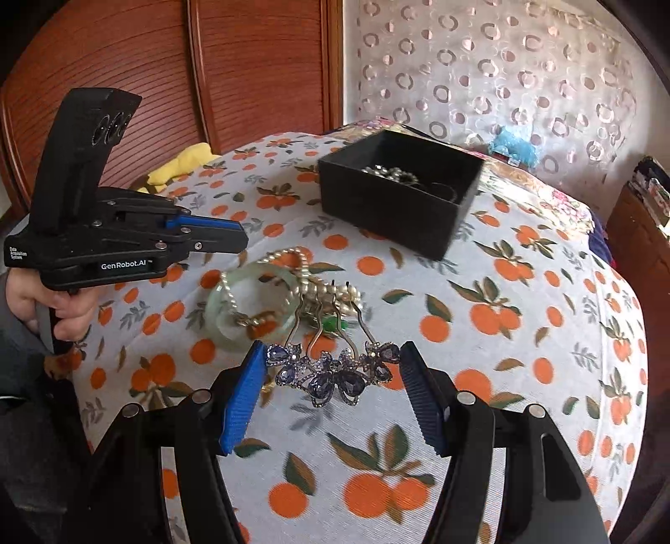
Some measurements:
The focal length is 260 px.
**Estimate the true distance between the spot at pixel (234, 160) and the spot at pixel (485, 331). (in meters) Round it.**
Roughly 0.41 m.

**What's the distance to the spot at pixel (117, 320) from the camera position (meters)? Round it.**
Roughly 0.17 m.

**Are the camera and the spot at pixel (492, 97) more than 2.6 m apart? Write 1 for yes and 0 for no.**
0

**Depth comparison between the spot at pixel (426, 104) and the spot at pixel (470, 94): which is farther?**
The spot at pixel (426, 104).

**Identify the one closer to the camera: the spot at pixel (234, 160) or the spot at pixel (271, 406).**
The spot at pixel (271, 406).

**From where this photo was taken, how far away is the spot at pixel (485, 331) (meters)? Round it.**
Roughly 0.16 m.

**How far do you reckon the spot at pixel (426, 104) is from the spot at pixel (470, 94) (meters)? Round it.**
Roughly 0.38 m.

